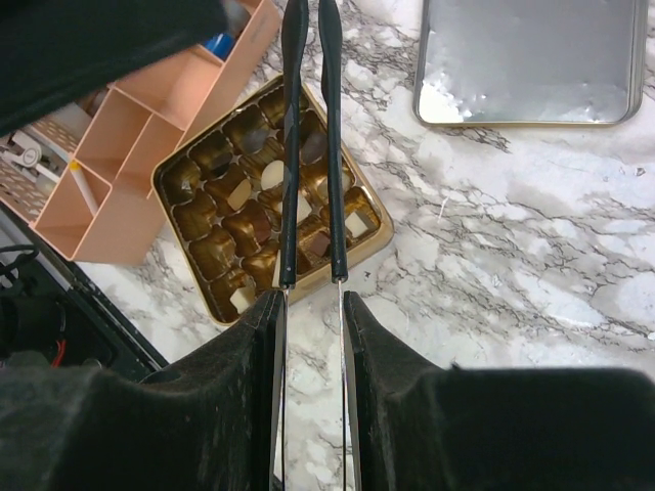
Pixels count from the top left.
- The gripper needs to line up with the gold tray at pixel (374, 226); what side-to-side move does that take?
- right 0.044 m
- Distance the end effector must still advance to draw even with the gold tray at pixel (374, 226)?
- 0.155 m
